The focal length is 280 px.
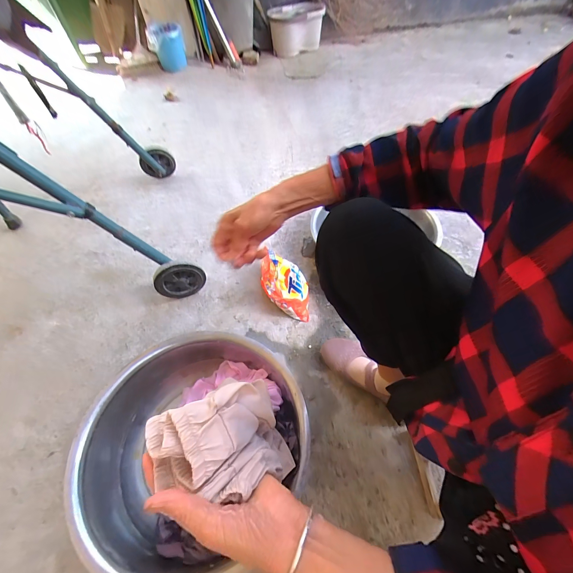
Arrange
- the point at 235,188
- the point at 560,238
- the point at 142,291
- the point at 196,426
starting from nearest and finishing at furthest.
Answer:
the point at 560,238, the point at 196,426, the point at 142,291, the point at 235,188

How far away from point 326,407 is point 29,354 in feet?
2.512

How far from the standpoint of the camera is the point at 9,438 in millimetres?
590

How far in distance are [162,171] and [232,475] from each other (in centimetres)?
127.9

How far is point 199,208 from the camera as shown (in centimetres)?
108.1

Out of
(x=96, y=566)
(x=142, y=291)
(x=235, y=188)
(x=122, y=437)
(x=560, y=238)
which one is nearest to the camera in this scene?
(x=560, y=238)

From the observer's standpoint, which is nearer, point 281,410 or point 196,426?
point 196,426

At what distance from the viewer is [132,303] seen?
0.796m

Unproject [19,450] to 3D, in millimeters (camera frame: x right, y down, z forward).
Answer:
(-555, 340, 577)

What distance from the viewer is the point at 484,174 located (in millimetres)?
263

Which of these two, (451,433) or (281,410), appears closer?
(451,433)

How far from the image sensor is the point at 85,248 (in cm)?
98.4

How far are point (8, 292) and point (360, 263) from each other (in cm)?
108.2

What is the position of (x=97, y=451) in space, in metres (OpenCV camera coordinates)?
(-0.317, 0.276, 0.465)

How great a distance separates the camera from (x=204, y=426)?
274 millimetres

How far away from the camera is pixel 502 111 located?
9.50 inches

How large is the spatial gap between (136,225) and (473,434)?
3.674ft

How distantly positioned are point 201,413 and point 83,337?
0.652m

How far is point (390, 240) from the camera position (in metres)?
0.377

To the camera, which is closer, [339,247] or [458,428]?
[458,428]

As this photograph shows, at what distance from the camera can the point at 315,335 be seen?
738 mm

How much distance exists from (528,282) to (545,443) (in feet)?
0.339

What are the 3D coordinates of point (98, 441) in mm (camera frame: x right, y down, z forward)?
(-320, 264, 473)
